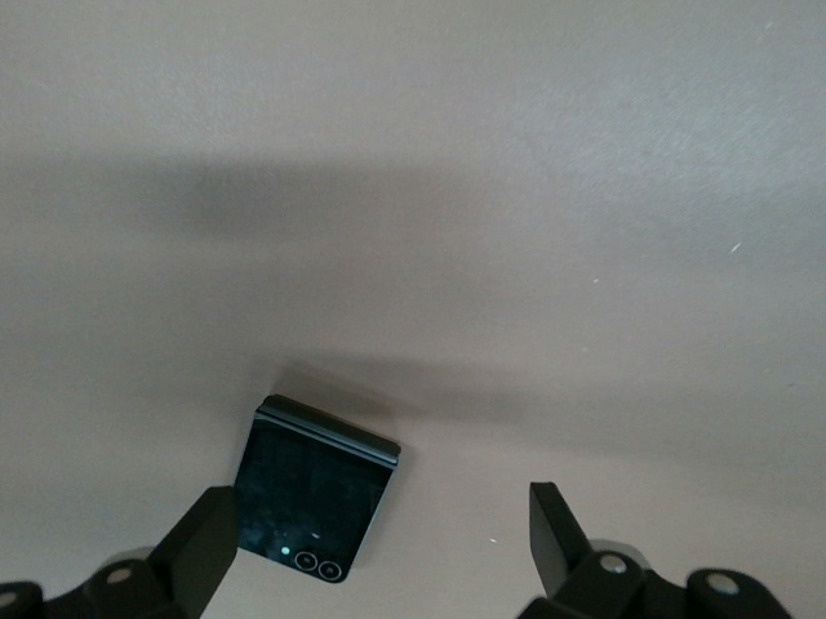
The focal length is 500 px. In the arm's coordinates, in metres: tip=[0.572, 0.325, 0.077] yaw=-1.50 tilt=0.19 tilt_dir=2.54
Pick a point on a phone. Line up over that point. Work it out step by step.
Phone: pixel (312, 495)
Going straight down, the gripper lands at: (411, 393)
Error right in the image ≈ -0.047 m
Error up in the image ≈ -0.049 m
Image right, in the arm's axes = (cos(yaw), sin(yaw)) = (cos(-1.50), sin(-1.50)) = (0.071, -0.997)
Image up, in the arm's axes = (-sin(yaw), cos(yaw)) = (0.997, 0.071)
Move = error right * image right + error up * image up = -0.047 * (0.071, -0.997) + (-0.049) * (0.997, 0.071) = (-0.052, 0.043) m
Goal = tip + move = (0.572, 0.325) + (-0.052, 0.043) = (0.520, 0.368) m
Distance to move = sqrt((-0.052)^2 + 0.043^2) = 0.067 m
Already lined up (within 0.02 m)? 0.067 >= 0.02, so no
